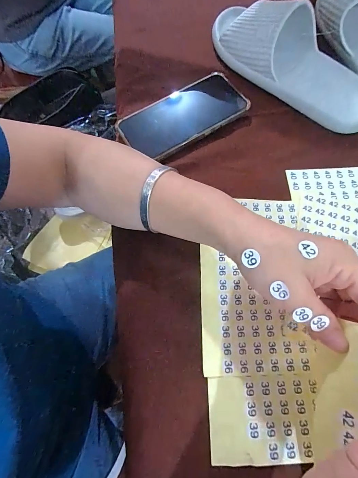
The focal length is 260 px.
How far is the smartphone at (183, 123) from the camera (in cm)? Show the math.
Edges: (128, 146), (236, 89)
Real size parallel to the image plane: about 15.4 cm
Size in pixels = sqrt((236 - 128)^2 + (146 - 89)^2) = 122 px
Distance = focal length * real size / size in pixels = 260 * 15.4 / 122 = 32.8 cm
